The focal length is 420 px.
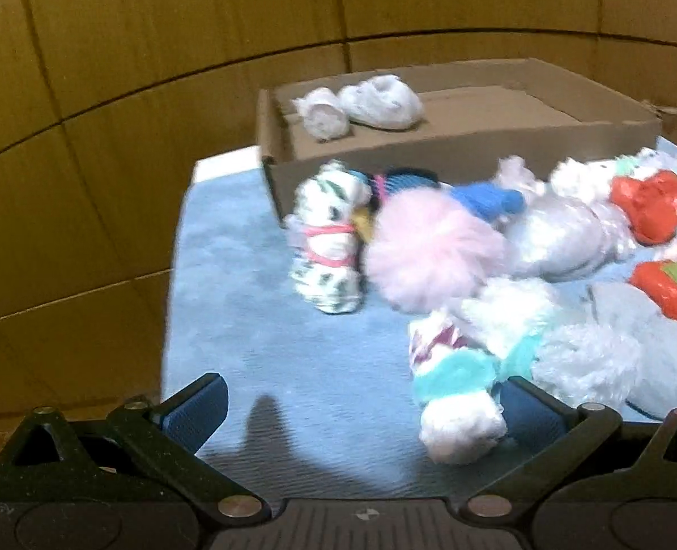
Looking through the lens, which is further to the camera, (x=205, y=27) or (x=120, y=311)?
(x=120, y=311)

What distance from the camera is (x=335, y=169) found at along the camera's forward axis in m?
0.19

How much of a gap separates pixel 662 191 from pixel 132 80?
46.1cm

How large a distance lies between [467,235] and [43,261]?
0.53m

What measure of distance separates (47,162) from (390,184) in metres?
0.42

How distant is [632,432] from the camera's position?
0.243 ft

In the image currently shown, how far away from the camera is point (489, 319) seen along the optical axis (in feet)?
0.50

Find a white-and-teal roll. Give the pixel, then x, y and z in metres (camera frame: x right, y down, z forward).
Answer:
(454, 392), at (0.040, 0.041, 0.138)

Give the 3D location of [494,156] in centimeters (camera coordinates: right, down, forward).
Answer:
(9.1, -7.0, 22.9)

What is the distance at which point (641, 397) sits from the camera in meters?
0.12

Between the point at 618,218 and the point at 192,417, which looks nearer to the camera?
the point at 192,417

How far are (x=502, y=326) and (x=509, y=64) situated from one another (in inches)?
16.21

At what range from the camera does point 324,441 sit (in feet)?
0.49

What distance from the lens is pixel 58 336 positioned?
0.54m

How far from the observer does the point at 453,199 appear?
180 mm

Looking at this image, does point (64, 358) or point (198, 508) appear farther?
point (64, 358)

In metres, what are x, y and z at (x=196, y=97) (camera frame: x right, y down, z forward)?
(-0.153, -0.187, 0.401)

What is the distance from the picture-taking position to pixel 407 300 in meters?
0.18
